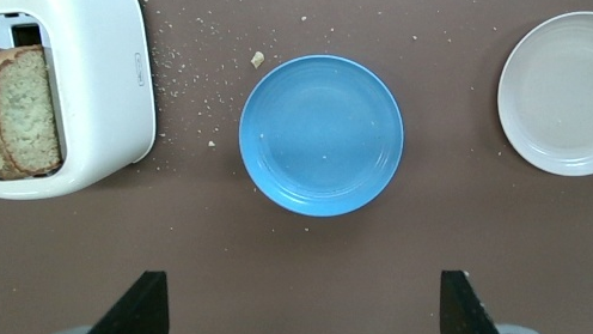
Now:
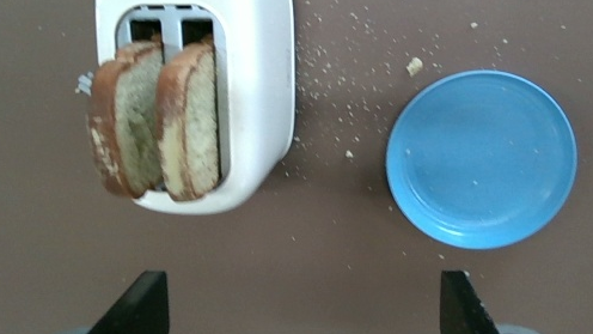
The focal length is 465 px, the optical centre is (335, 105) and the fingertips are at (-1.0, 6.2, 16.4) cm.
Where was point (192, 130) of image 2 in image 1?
[15, 115]
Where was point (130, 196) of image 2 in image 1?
out of view
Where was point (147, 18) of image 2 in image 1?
out of view
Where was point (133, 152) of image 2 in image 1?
out of view
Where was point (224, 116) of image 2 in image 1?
[57, 106]
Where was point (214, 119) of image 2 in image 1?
[49, 109]
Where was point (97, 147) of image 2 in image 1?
out of view
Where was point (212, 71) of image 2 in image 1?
[40, 67]
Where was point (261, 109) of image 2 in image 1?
[92, 97]
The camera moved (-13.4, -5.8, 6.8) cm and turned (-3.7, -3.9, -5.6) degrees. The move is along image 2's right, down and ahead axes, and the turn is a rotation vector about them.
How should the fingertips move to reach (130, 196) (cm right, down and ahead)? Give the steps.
In image 1: out of view, so can't triangulate
Depth by eye ≈ 32.3 cm
Right of the camera = (x - centre x) · depth / focal length = (130 - 335) · 32.3 / 465 = -14.2 cm
Down from the camera = (y - centre y) · depth / focal length = (196 - 105) · 32.3 / 465 = 6.3 cm
From the fingertips = (right, down, depth) - fingertips = (-14.2, 6.3, 32.3) - (-1.0, 6.2, 16.4) = (-13.2, 0.1, 15.9) cm
Between the fingers? no
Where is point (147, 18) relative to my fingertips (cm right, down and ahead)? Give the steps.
In image 1: out of view, so can't triangulate
Depth by eye ≈ 35.6 cm
Right of the camera = (x - centre x) · depth / focal length = (147 - 335) · 35.6 / 465 = -14.4 cm
Down from the camera = (y - centre y) · depth / focal length = (18 - 105) · 35.6 / 465 = -6.7 cm
From the fingertips = (right, down, depth) - fingertips = (-14.4, -6.7, 35.6) - (-1.0, 6.2, 16.4) = (-13.4, -12.9, 19.2) cm
Between the fingers? no
